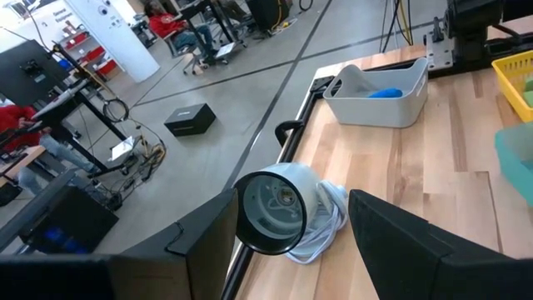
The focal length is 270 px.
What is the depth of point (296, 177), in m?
0.355
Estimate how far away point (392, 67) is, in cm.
69.8
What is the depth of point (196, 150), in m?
2.683
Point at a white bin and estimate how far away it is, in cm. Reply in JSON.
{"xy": [358, 109], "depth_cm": 57.4}
